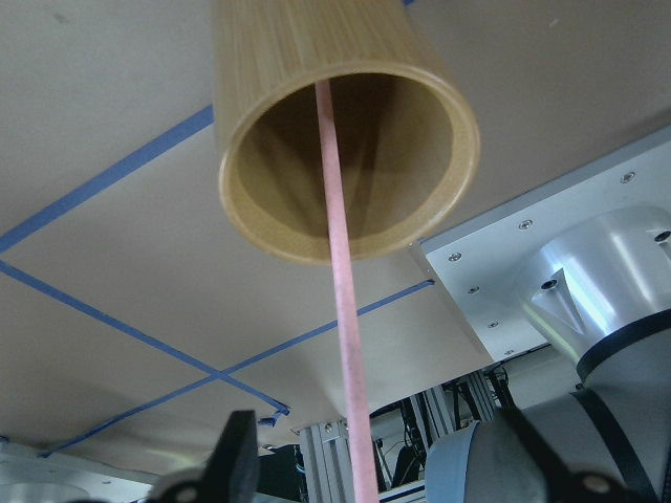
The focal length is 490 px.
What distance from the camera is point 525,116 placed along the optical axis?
31.2cm

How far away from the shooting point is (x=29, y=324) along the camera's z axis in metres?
0.375

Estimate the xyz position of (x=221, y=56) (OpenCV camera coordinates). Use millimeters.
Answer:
(-37, -63, 158)

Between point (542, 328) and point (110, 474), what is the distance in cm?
55.5

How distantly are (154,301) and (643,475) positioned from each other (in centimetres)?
36.2

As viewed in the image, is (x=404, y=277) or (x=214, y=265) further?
(x=404, y=277)

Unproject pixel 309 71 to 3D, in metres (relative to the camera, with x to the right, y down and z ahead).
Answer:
(-0.007, -0.045, 0.122)

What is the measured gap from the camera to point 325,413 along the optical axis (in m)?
0.625

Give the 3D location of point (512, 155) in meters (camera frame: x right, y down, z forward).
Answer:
(0.120, -0.066, 0.336)

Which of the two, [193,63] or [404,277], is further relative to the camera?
[404,277]

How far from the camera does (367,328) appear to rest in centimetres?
48.0

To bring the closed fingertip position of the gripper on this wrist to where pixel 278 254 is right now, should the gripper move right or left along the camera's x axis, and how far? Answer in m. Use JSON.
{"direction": "left", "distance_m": 0.032}

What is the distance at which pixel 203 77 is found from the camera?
25.0cm

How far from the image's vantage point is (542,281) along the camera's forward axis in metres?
0.412

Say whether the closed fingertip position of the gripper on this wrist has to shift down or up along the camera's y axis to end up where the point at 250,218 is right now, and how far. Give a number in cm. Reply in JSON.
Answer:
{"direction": "up", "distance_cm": 6.9}

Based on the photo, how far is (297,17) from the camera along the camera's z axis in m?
0.138

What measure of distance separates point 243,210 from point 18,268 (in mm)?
254

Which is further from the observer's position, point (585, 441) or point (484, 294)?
point (484, 294)

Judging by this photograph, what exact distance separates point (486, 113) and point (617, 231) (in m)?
0.176

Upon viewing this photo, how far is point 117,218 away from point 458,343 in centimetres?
38.2

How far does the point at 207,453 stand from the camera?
25.73 inches

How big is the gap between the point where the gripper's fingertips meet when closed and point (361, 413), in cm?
1.2

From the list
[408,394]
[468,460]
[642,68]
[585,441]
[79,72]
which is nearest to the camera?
[79,72]

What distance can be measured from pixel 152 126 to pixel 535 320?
0.342m

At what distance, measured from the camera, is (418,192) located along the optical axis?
179mm

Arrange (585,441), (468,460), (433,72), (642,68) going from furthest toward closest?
1. (468,460)
2. (585,441)
3. (642,68)
4. (433,72)

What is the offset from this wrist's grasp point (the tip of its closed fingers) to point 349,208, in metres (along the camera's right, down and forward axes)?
(-0.007, -0.075, 0.033)
